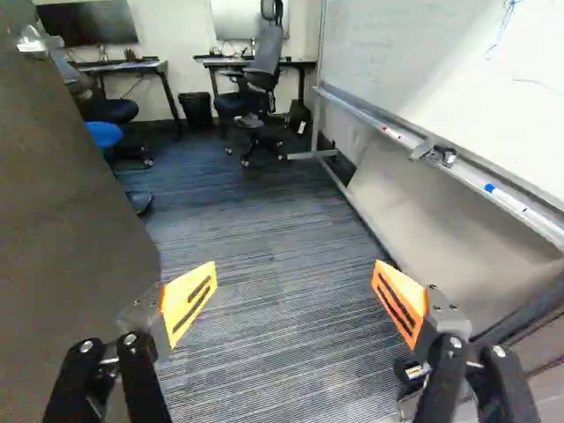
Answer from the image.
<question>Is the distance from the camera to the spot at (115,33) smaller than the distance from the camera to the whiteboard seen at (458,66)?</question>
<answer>no</answer>
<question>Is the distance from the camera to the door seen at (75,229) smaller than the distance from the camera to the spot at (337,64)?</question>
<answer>yes</answer>
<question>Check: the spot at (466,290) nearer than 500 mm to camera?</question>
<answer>no</answer>
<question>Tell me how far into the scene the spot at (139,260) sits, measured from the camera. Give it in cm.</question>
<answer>94.0 cm</answer>
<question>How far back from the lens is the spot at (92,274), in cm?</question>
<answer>62.3 cm</answer>
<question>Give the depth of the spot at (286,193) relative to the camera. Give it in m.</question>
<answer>1.725 m</answer>
